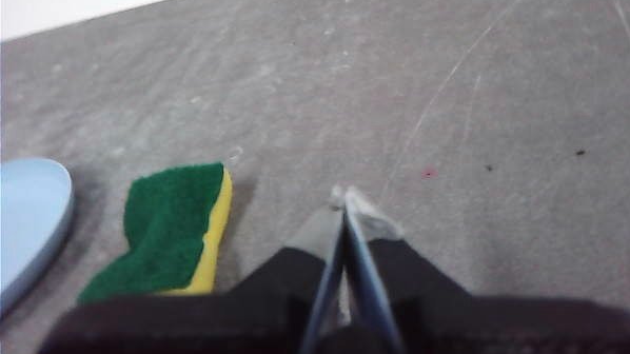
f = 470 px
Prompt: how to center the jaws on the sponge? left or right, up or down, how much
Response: left 4.0 inches and down 3.5 inches

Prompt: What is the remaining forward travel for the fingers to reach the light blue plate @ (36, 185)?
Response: around 9.2 inches

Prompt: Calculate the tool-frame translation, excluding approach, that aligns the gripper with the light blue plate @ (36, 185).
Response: left 10.1 inches and down 5.1 inches

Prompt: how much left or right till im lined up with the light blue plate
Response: left 10.1 inches

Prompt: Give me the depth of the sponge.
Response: around 11.4 inches

